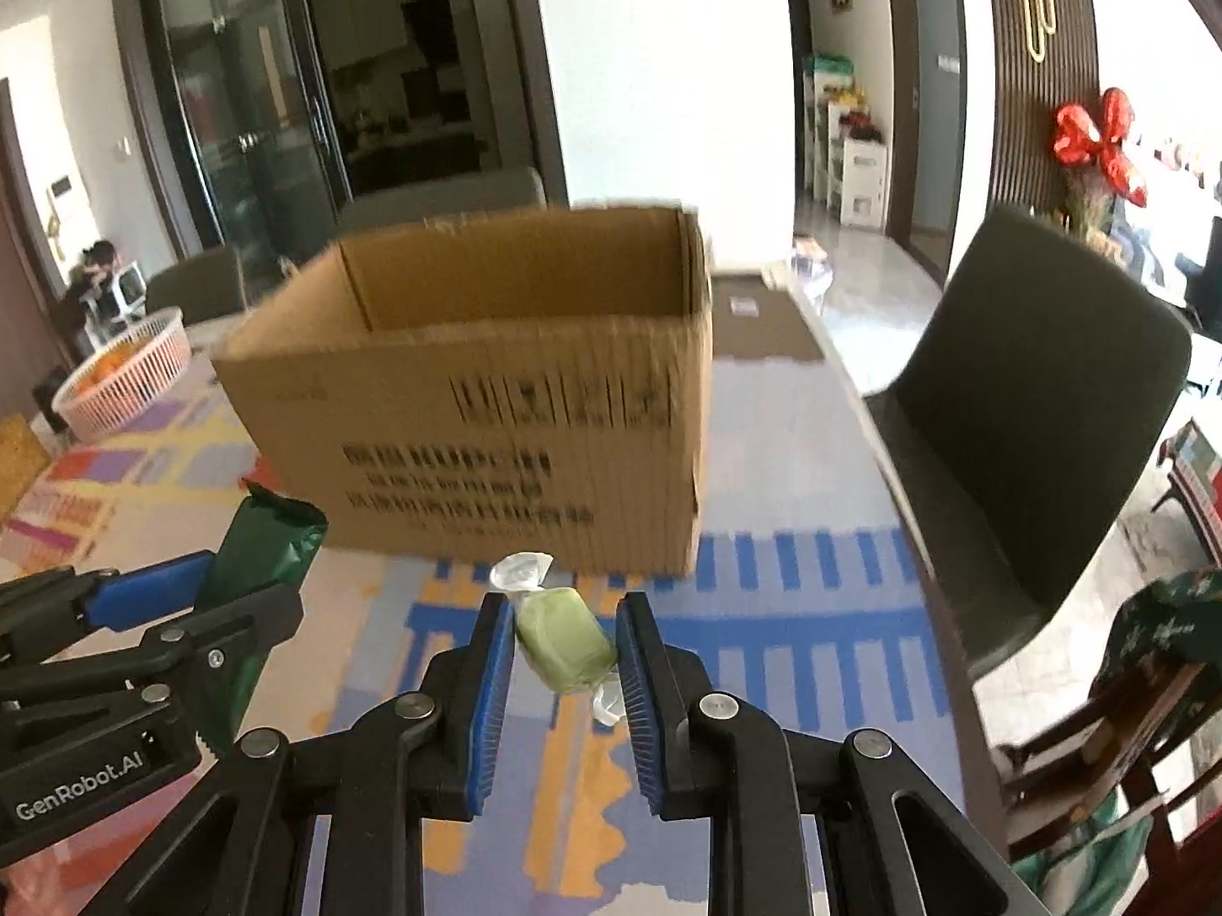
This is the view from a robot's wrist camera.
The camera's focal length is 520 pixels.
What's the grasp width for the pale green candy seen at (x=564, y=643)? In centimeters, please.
1.8

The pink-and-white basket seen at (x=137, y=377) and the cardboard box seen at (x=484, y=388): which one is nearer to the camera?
cardboard box

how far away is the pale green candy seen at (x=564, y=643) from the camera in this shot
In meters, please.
0.114

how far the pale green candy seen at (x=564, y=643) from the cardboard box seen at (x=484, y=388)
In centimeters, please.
10.8

